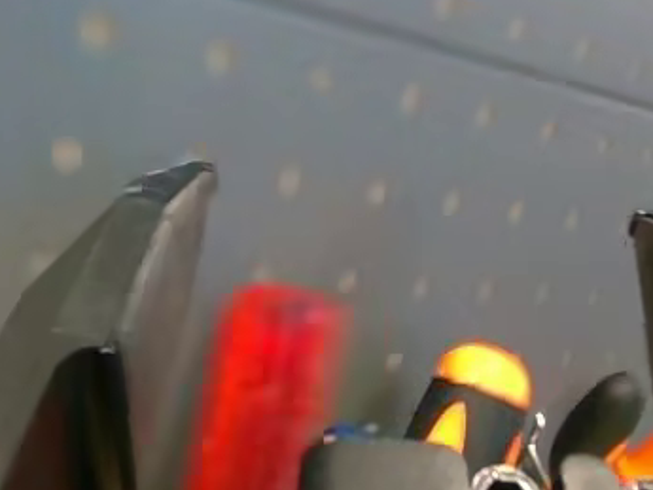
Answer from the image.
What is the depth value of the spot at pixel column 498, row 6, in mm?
180 mm
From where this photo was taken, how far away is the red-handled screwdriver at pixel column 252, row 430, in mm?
168 mm
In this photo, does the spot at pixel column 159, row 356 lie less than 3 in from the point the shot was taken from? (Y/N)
N
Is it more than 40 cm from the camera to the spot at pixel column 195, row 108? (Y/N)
N
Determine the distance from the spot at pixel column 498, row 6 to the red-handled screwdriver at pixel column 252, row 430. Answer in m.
0.116 m
